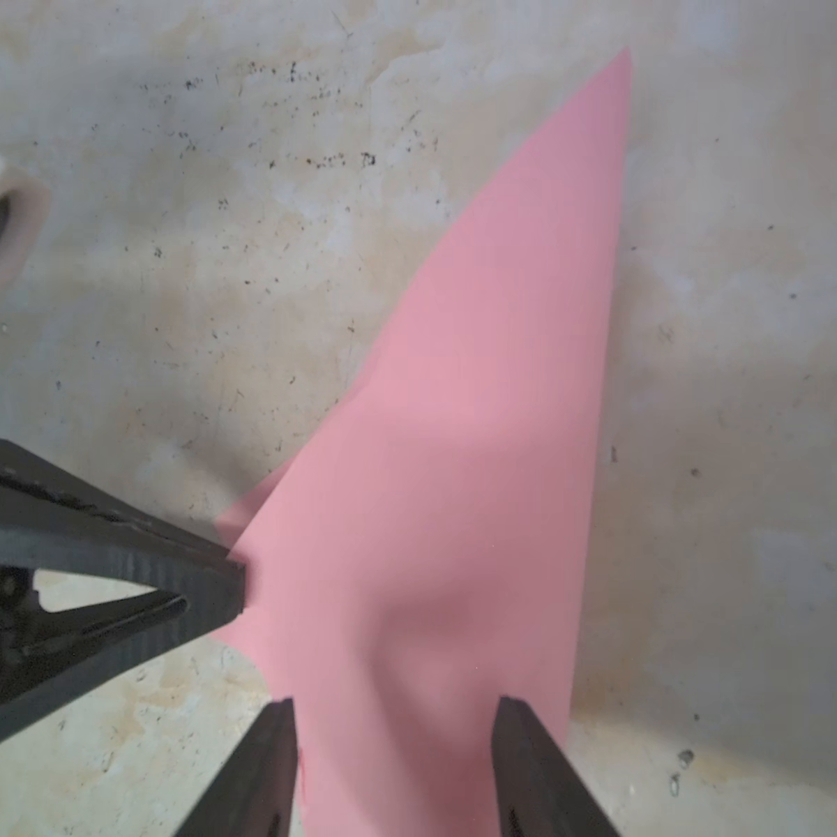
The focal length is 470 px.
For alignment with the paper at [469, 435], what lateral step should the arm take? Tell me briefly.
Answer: From here, 2.0 centimetres right.
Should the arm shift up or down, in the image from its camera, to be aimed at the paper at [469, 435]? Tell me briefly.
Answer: The gripper should go up.
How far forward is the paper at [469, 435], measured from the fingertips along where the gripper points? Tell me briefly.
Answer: Looks like 6.2 centimetres.
